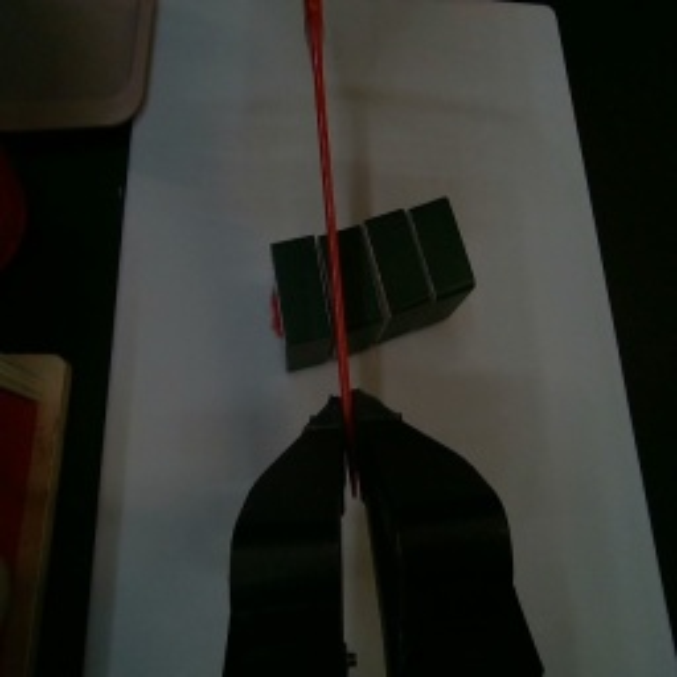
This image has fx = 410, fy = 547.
> Estimate the camera's range to the roll at x=368, y=278. Roughly is fine.
18 cm
> Check if the surface at x=641, y=67 is closer to camera than the surface at x=141, y=149.
Nope
> The surface at x=313, y=339 — depth? Roughly is fine.
17 cm
> How far does the surface at x=458, y=395 lie from the point of view of this shot? Roughly is fine.
20 cm
> Looking at this photo, what's the depth of the surface at x=67, y=368? Roughly is fine.
19 cm
> Please verify whether the lens is less than 26 cm from the surface at x=122, y=278.
Yep
> How far away does the surface at x=236, y=228 sit from the point where this was shot? Roughly is fine.
21 cm
